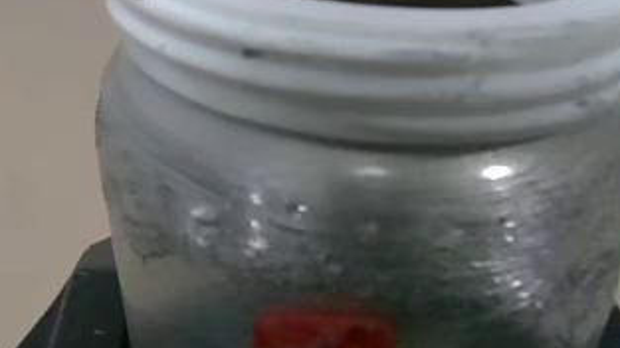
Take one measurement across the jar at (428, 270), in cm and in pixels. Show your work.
Actual size ~ 3.9 cm
Edges: (116, 255), (617, 280)
Size in pixels = sqrt((617 - 116)**2 + (280 - 255)**2) = 502 px
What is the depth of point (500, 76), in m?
0.051
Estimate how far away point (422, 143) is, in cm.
5.2
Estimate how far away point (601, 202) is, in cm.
5.7
